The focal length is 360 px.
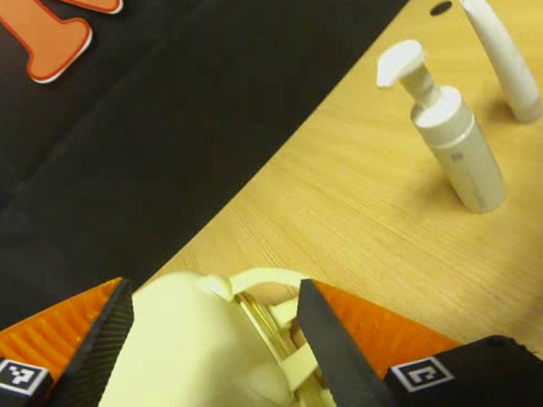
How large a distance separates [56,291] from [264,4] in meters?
0.76

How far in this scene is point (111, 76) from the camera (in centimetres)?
49.4

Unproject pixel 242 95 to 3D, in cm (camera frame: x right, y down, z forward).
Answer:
(-5.0, -22.6, 62.1)

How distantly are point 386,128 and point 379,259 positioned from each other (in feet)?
0.76

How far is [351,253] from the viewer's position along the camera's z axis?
1.276 feet

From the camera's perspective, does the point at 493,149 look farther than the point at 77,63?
No

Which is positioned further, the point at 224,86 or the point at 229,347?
the point at 224,86

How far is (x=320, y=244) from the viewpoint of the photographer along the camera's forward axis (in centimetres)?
44.0

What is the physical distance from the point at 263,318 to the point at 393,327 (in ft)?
0.73

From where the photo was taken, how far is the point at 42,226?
1.751 feet

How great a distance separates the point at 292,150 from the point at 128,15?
0.40m

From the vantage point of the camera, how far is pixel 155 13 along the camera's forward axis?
0.48m

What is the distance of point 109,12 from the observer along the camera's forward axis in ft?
1.45

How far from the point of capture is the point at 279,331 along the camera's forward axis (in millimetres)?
310

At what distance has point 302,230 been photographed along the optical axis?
0.49 m

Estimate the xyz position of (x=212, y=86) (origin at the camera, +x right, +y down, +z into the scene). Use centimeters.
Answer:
(-10.3, -23.7, 58.6)

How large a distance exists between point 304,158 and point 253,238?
0.586 ft

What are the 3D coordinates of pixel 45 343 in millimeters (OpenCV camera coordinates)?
(-64, 53, 83)

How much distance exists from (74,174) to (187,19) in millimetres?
369

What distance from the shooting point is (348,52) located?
2.169ft

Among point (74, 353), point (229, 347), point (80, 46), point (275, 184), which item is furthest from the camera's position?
point (275, 184)

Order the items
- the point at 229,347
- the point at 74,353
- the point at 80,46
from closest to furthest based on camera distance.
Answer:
the point at 74,353 < the point at 229,347 < the point at 80,46

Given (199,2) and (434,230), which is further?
(199,2)
